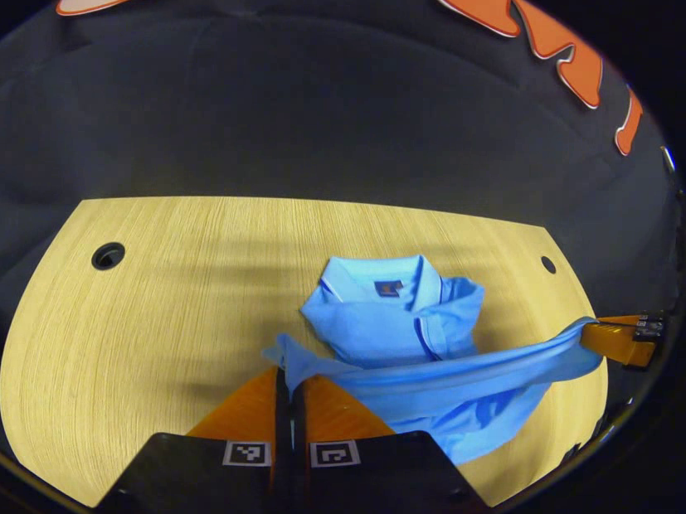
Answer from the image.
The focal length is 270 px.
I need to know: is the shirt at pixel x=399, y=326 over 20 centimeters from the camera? Yes.
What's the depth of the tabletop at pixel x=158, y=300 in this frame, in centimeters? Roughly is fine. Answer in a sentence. Along the camera's viewing axis, the tabletop at pixel x=158, y=300 is 26 centimeters out.
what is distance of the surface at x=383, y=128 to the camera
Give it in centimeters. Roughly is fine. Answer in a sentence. In this image, the depth of the surface at x=383, y=128 is roughly 31 centimeters.
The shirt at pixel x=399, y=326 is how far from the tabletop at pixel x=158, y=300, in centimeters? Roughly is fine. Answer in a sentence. The 3D distance between the tabletop at pixel x=158, y=300 and the shirt at pixel x=399, y=326 comes to 29 centimeters.
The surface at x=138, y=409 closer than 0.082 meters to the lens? No.
